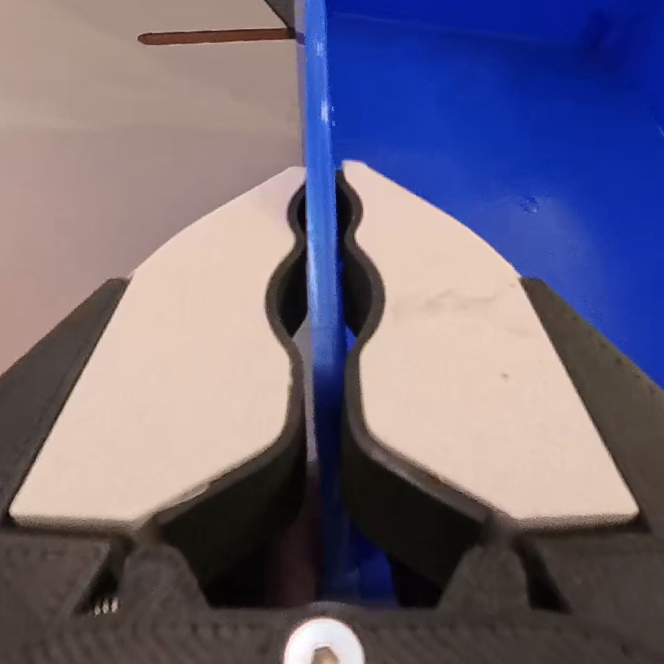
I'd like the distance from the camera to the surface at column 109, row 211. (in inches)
11.8 inches.
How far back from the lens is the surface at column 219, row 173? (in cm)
33.1 centimetres.
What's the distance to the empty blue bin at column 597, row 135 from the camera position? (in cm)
28.8 centimetres.
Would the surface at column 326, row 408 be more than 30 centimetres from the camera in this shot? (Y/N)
N.
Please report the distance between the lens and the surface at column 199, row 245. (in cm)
9.9 centimetres.
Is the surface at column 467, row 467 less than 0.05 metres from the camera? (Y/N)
N.
